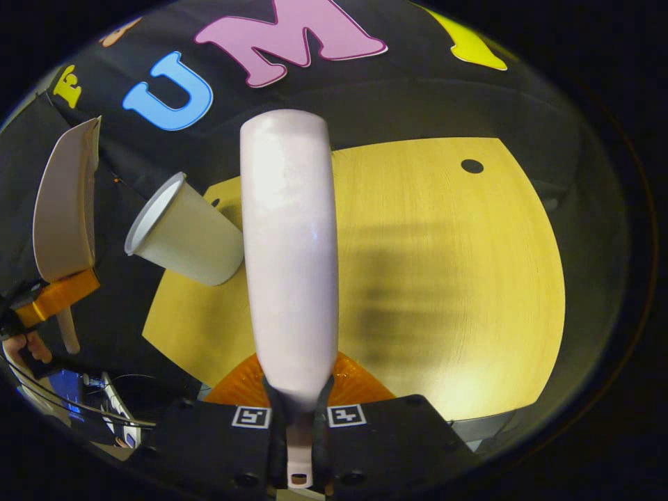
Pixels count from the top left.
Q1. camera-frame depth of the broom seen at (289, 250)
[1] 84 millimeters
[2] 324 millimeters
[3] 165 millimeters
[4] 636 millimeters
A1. [1] 84 millimeters

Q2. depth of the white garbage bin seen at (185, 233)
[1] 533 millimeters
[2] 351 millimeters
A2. [2] 351 millimeters

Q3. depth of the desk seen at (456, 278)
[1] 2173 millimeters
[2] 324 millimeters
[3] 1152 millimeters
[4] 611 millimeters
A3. [2] 324 millimeters

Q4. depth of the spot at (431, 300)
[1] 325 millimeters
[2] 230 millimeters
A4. [1] 325 millimeters

